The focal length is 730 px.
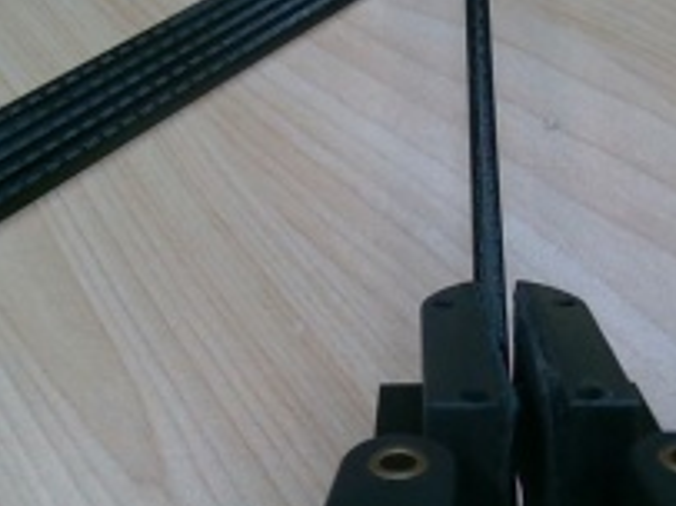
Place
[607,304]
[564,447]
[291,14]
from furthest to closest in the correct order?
[291,14] → [607,304] → [564,447]

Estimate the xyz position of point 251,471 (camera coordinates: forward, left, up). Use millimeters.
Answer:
(134, 15, -40)

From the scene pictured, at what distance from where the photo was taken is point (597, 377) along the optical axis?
0.242 ft

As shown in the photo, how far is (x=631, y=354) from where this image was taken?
13.3cm

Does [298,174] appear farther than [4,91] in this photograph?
No

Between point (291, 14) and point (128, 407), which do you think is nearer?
point (128, 407)

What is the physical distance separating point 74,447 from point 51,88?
9.1 centimetres

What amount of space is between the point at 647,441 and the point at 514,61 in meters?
0.128

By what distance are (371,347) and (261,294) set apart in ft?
0.086

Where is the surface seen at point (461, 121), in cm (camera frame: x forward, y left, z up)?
(16.9, -2.9, 3.1)

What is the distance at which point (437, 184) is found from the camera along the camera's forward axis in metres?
0.160

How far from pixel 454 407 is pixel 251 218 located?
3.86 inches

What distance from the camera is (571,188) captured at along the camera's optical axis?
0.154m

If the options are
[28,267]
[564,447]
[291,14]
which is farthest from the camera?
[291,14]

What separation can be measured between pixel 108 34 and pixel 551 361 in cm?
16.2

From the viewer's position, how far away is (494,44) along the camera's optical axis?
0.589ft

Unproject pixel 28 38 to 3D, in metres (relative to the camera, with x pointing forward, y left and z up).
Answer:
(0.204, 0.080, 0.056)

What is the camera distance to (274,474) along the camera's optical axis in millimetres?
133

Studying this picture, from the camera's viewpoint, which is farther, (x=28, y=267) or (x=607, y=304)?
(x=28, y=267)

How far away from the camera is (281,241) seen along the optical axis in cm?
15.9

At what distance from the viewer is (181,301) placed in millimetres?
155

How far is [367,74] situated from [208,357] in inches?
3.13

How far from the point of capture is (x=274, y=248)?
0.520ft
